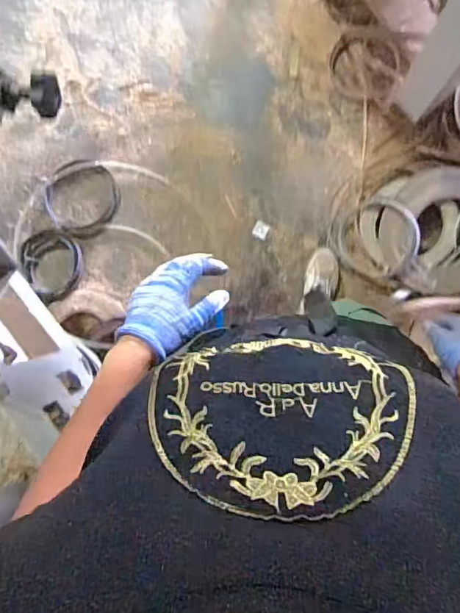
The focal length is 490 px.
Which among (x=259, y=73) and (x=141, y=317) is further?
(x=259, y=73)

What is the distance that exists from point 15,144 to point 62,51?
32.7 centimetres

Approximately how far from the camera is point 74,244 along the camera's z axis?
5.058 feet

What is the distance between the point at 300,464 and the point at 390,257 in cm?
115.3

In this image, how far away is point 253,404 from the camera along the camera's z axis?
31.8 centimetres

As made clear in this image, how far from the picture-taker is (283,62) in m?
1.43

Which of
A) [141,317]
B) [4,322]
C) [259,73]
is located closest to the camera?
[141,317]

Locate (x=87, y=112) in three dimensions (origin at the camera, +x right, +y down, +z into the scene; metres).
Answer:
(-0.445, -0.609, 1.538)

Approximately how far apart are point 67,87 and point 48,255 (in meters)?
0.53

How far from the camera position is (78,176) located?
152.4cm

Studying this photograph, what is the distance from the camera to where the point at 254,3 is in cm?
142.7

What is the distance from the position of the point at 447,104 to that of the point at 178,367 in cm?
128.0

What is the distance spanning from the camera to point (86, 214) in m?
1.53

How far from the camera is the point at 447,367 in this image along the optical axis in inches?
25.91

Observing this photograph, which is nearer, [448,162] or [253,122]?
[448,162]

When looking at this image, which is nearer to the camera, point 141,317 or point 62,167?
point 141,317

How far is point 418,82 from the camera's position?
133.6 centimetres

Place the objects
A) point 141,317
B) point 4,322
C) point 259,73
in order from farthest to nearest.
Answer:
point 259,73
point 4,322
point 141,317

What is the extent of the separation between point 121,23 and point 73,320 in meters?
0.92

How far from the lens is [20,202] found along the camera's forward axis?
1.56 m

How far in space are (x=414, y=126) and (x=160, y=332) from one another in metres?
1.14

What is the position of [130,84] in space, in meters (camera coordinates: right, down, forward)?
(-0.307, -0.684, 1.515)

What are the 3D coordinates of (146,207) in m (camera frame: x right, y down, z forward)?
(-0.258, -0.305, 1.517)
